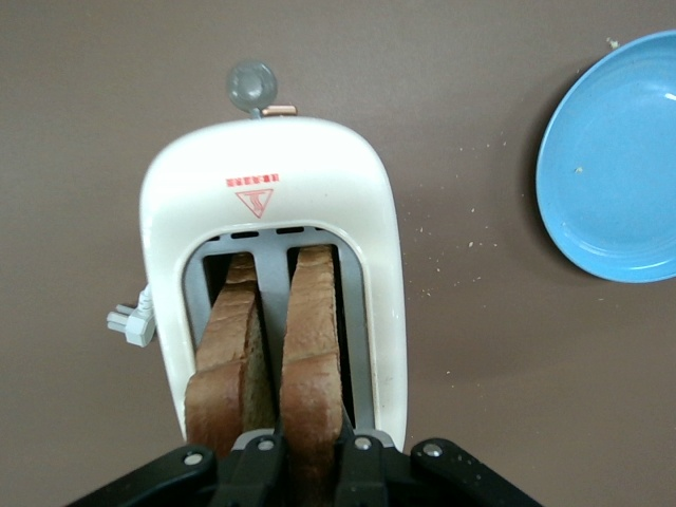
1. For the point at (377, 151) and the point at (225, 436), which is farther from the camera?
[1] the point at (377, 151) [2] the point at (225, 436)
1
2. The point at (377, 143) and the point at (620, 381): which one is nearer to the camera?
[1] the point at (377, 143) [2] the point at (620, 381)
1
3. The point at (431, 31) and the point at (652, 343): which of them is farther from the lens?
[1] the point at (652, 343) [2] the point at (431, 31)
1
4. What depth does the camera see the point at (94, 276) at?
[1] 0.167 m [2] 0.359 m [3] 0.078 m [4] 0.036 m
2
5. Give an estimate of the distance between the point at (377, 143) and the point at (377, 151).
0.007 m.
